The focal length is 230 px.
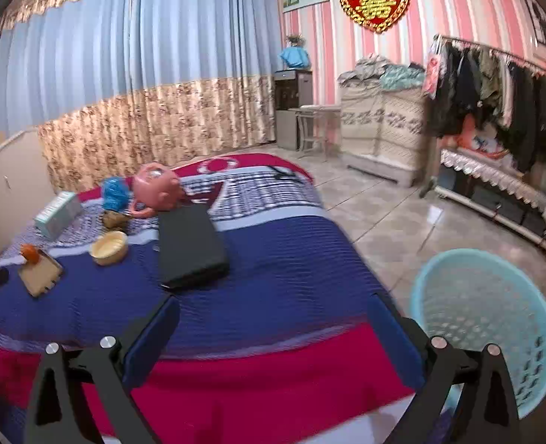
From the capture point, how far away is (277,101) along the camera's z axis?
2.639m

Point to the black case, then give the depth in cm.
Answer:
(191, 243), 25.8 cm

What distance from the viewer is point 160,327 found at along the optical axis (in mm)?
81

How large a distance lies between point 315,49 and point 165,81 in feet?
5.760

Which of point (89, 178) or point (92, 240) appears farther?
point (89, 178)

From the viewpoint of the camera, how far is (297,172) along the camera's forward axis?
1.624ft

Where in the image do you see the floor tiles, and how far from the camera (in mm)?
[413,221], 1237 mm

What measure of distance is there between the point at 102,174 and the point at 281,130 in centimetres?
216.2

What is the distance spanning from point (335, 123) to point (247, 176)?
220.8cm

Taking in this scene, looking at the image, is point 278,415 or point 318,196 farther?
point 318,196

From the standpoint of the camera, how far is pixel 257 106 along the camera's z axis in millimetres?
2643

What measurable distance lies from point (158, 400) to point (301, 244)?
219 mm

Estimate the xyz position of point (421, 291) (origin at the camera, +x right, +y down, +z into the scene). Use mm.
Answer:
(153, 70, 194)

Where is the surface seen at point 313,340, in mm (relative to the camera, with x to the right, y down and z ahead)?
(31, 91, 160)

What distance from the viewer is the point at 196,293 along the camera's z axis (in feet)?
0.694

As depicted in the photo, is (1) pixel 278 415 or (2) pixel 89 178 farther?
(2) pixel 89 178

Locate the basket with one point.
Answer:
[484,318]

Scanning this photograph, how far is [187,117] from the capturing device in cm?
223.4

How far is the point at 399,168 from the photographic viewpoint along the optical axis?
164.7 centimetres

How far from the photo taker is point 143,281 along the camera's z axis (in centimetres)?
22.4
